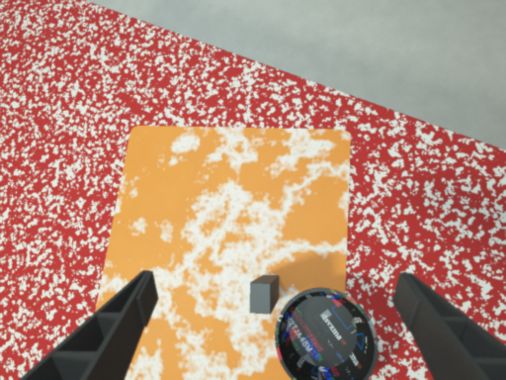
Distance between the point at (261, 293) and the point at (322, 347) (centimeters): 10.3
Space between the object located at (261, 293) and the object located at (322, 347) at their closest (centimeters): 0.7
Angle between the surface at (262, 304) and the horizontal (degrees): 0
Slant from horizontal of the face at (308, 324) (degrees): 0
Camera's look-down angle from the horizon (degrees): 74
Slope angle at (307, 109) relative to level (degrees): 0
